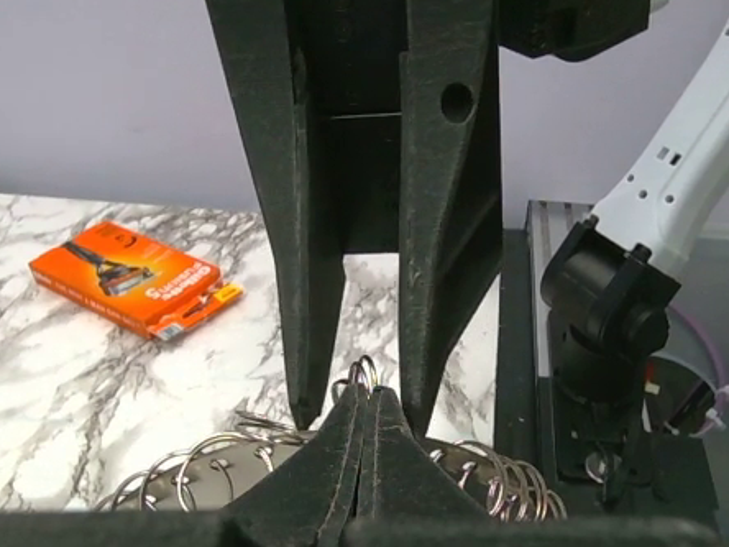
Please tell me the depth of pixel [641, 483] as seen from the camera. Give it in inches. Answer in a sentence.

The range from the camera to pixel [641, 483] is 17.7 inches.

If I'm looking through this camera, how far away is pixel [35, 124] in inches? Answer in a sentence.

The distance between the camera and pixel [35, 124] comes out to 33.0 inches.

How far away does pixel [99, 291] sit from the point where this was shot in inches? Answer in a sentence.

By my estimate, pixel [99, 291] is 24.9 inches from the camera.

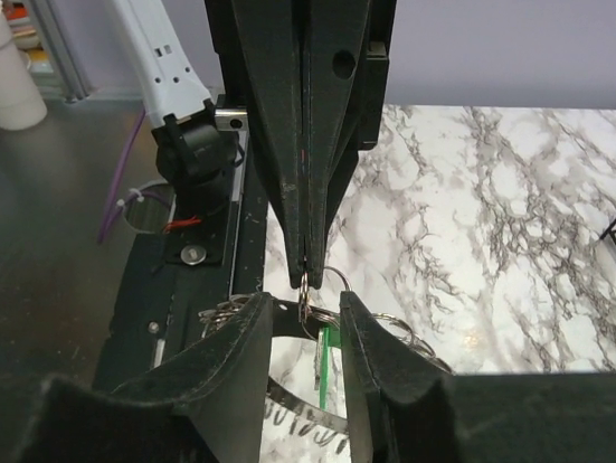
Please tell me the depth of pixel [104, 367] as seen from the camera. Give it in inches. Answer in a sentence.

The range from the camera to pixel [104, 367] is 17.5 inches.

If I'm looking through this camera, how far away is pixel [520, 91] in inches? Answer in a sentence.

The distance between the camera and pixel [520, 91] comes out to 31.2 inches.

How far away does pixel [34, 152] sit from the point where this was shot in inches? Answer in a sentence.

By my estimate, pixel [34, 152] is 26.1 inches from the camera.

